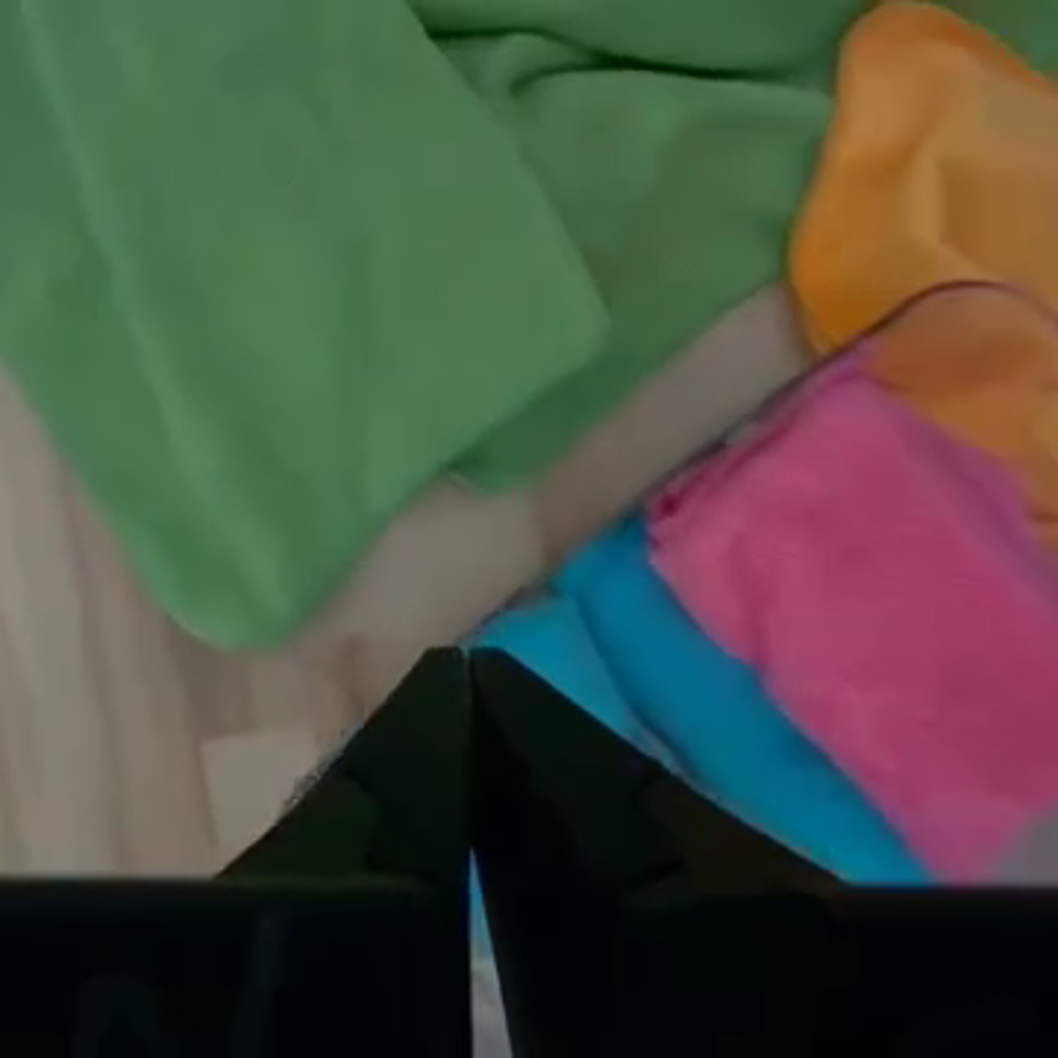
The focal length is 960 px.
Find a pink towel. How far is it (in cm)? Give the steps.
Location: (853, 562)
Endpoints: (761, 431), (1056, 805)
Span in the image = sqrt((1056 - 761)^2 + (805 - 431)^2) = 476 px
True span ≈ 13.7 cm
Distance from the camera = focal length * true span / span in the image = 960 * 13.7 / 476 = 27.6 cm
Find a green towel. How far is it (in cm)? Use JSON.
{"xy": [324, 277], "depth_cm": 31.9}
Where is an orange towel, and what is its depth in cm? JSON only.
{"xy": [985, 180], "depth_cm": 30.9}
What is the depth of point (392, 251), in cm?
31.2
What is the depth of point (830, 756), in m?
0.295
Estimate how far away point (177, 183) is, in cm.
32.4
